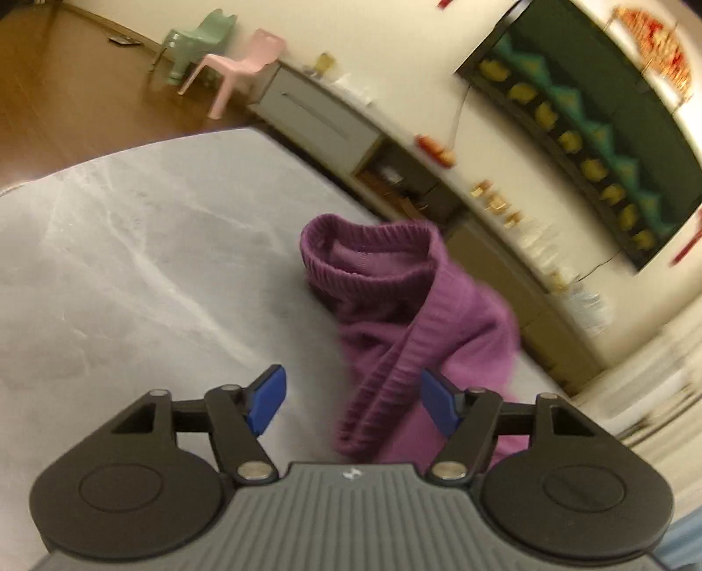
Which one is more in the foreground, the spot at pixel x=225, y=133 or the table @ x=132, y=246?
The table @ x=132, y=246.
Tell me if the spot at pixel x=504, y=283 is beyond 300 cm from the camera. Return a boolean.
False
Give me the range from the camera to the spot at pixel x=115, y=238.
Approx. 20.5 cm.
